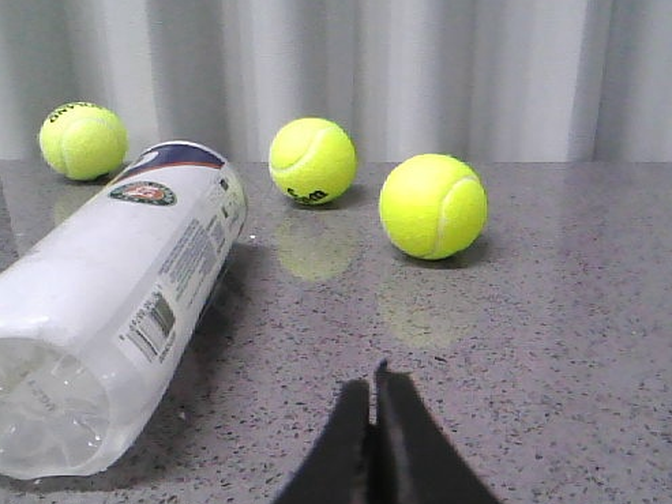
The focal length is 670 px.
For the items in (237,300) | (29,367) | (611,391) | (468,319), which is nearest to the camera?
(29,367)

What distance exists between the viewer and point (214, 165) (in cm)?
38.7

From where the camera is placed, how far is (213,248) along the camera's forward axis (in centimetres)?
33.1

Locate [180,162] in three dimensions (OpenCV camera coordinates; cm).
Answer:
(-8.4, -4.8, 36.7)

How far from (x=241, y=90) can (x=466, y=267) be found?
334 millimetres

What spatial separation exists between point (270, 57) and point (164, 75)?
100 millimetres

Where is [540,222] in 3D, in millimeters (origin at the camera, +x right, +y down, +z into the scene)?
(149, -21, 482)

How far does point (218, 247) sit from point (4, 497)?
0.14 meters

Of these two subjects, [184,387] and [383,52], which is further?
[383,52]

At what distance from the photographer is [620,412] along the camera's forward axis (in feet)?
0.90

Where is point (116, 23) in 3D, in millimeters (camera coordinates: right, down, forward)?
(-199, -208, 623)

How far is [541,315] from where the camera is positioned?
35.2 centimetres

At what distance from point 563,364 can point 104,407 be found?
0.653 feet

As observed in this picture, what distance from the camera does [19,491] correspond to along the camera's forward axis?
0.809 ft

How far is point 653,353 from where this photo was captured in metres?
0.32

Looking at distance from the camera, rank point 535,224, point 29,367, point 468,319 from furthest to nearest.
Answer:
point 535,224
point 468,319
point 29,367

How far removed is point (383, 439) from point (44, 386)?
171 millimetres

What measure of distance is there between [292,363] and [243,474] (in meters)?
0.07

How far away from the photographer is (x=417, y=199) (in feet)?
1.29

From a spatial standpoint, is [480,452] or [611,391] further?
[611,391]

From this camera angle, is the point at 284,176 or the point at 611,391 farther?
the point at 284,176

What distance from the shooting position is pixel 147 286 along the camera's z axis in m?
0.26

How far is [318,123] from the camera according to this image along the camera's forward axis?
509 mm
